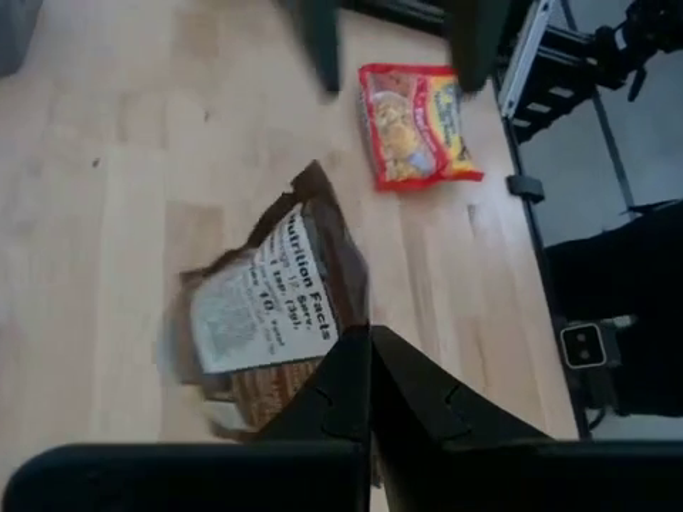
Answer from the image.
The estimated depth of the point at (265, 196) from the camera is 426 mm.
The estimated depth of the point at (80, 86) from the camera is 384 mm.
In this photo, of the point at (409, 397) and the point at (532, 206), the one closer to the camera is the point at (409, 397).
The point at (554, 57) and the point at (460, 397) are 766 mm apart.
From the lens, the point at (554, 57) is about 701 mm away.
